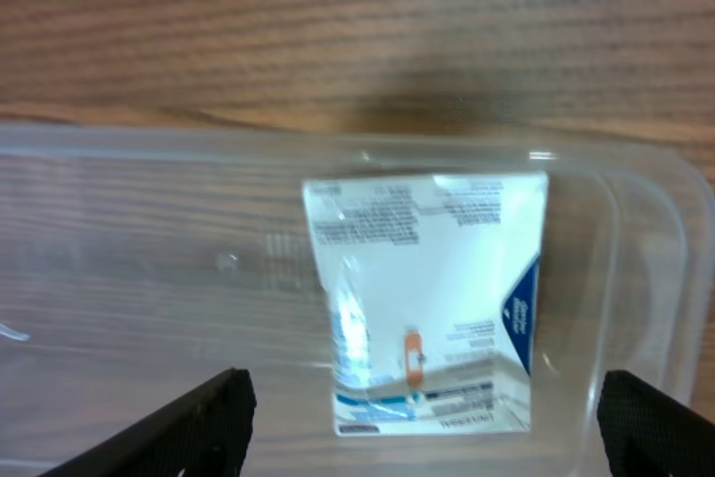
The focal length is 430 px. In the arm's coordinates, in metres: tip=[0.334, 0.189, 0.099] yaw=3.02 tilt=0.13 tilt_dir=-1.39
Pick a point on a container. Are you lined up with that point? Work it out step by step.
Container: pixel (160, 290)
Spot straight below the gripper: (427, 283)
Gap right in the picture ≈ -0.134 m
Gap up in the picture ≈ -0.030 m
Picture right, in the arm's axes = (cos(yaw), sin(yaw)) = (cos(3.02), sin(3.02)) = (-0.993, 0.121)
Picture up, in the arm's axes = (-sin(yaw), cos(yaw)) = (-0.121, -0.993)
Move = gap right × picture right + gap up × picture up = -0.134 × (-0.993, 0.121) + (-0.030) × (-0.121, -0.993) = (0.137, 0.014) m
Goal = tip + move = (0.334, 0.189) + (0.137, 0.014) = (0.471, 0.203) m
Distance to move = √(0.137² + 0.014²) = 0.138 m
Lined up (within 0.02 m)? 0.138 ≥ 0.02, so no
